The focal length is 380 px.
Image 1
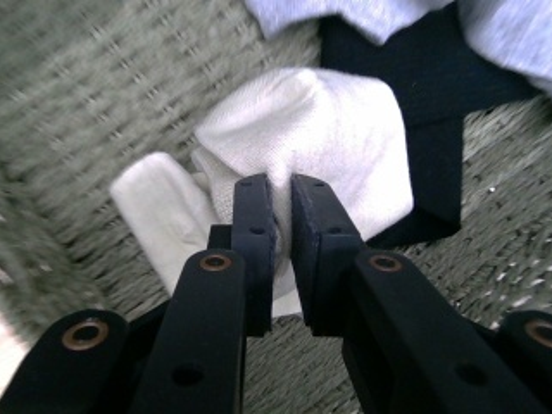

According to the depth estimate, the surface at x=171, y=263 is 0.17 meters from the camera.
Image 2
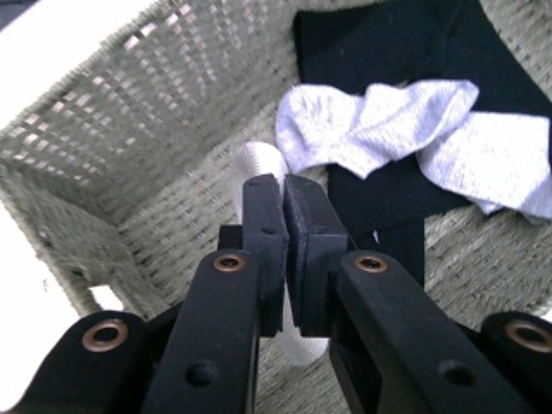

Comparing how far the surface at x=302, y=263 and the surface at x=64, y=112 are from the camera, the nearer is the surface at x=302, y=263.
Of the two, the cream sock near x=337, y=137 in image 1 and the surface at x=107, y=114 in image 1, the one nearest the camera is the cream sock near x=337, y=137 in image 1.
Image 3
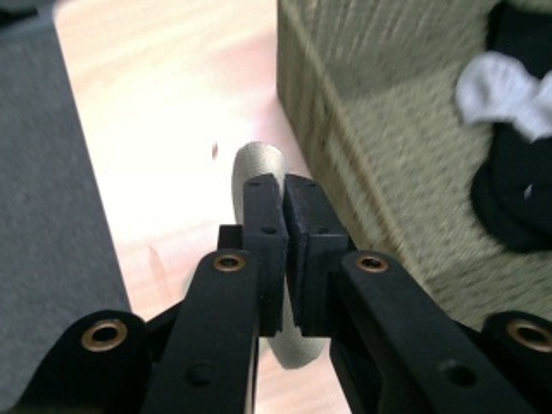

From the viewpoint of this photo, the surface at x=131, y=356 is 0.06 meters away.
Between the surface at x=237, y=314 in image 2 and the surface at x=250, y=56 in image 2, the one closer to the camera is the surface at x=237, y=314 in image 2.
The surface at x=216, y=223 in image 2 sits 0.29 meters from the camera.
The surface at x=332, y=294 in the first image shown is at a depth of 0.08 meters.
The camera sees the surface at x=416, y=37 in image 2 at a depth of 0.30 meters.
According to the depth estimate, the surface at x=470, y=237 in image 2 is 0.28 meters from the camera.
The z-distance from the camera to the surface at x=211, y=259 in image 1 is 0.08 meters.
